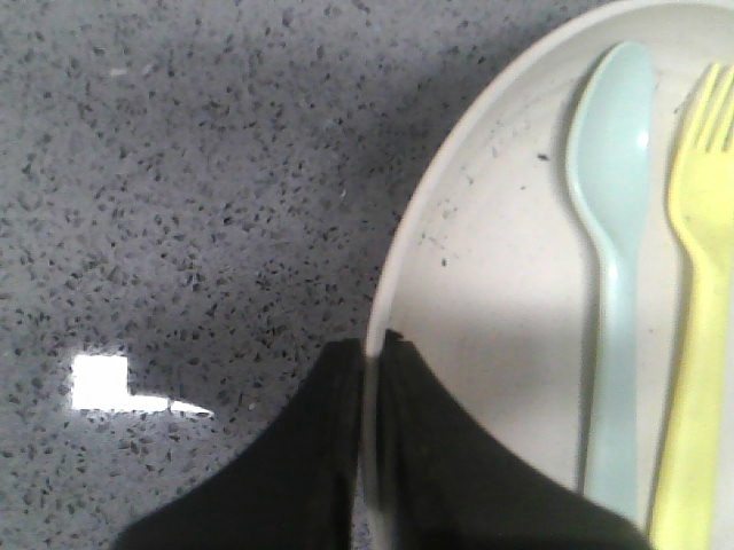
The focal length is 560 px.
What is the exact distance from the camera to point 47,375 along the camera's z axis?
0.163m

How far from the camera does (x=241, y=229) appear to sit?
171 mm

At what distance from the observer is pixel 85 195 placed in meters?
0.165

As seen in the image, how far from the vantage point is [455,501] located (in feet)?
0.211

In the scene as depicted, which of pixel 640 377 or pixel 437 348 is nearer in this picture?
pixel 437 348

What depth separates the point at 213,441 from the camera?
169 mm

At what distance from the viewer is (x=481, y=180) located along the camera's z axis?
15.1 cm

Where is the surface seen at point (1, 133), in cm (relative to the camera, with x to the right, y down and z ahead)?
(-10.4, -3.3, 16.1)

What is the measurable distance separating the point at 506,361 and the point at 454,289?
29 millimetres

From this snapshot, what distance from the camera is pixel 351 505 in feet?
0.321

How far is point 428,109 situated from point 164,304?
0.102 m

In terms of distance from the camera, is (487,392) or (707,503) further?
(707,503)

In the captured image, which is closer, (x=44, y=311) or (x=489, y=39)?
(x=44, y=311)

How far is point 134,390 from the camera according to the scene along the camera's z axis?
16.6cm

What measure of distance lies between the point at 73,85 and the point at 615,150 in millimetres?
159

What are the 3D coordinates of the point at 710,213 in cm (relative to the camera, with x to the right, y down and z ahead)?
(10.7, -1.1, 17.7)

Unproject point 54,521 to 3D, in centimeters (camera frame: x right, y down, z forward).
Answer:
(-9.0, 7.8, 16.2)

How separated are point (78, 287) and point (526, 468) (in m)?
0.140

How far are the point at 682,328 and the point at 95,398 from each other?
182mm

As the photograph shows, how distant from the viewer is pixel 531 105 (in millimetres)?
154

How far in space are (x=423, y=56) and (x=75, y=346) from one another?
13.7 centimetres
